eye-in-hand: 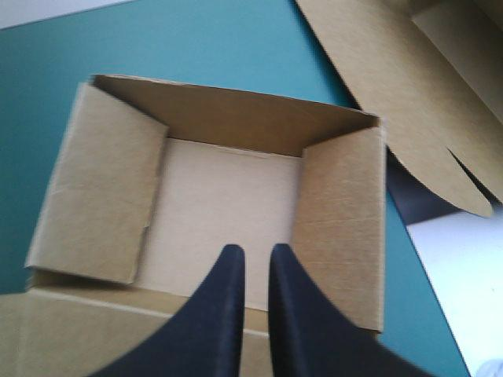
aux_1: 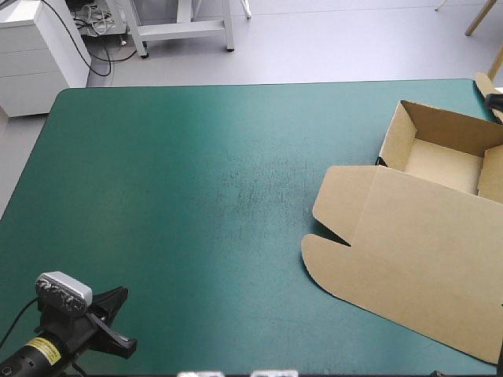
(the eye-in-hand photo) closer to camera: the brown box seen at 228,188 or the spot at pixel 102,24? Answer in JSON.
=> {"answer": "brown box seen at 228,188"}
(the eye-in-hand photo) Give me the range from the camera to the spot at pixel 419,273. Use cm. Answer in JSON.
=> {"answer_cm": 41.3}
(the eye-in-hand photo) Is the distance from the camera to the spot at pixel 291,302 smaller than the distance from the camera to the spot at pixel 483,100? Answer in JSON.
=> {"answer": true}
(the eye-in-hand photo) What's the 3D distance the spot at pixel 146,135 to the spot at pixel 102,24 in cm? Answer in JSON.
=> {"answer_cm": 22.9}
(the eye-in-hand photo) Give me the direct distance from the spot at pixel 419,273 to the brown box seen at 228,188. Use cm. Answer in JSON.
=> {"answer_cm": 22.2}
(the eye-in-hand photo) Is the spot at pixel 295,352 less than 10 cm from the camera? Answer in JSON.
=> {"answer": true}
